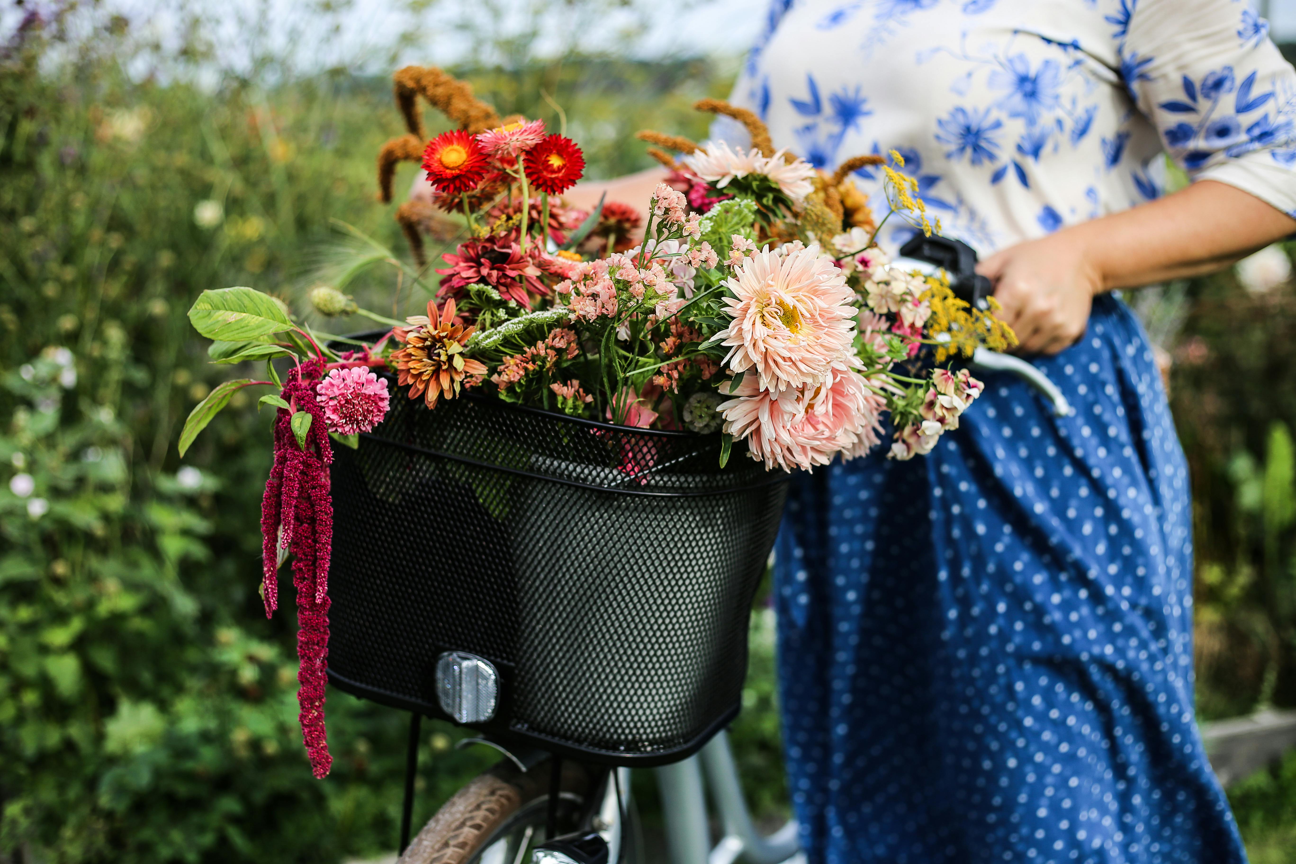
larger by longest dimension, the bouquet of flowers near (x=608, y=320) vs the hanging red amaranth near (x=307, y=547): bouquet of flowers
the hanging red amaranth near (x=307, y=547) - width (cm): 4.4
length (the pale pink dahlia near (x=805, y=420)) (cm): 10.3
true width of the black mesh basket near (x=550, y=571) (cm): 30.9
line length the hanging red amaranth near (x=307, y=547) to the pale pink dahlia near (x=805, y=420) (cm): 34.1
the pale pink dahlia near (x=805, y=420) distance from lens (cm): 90.6
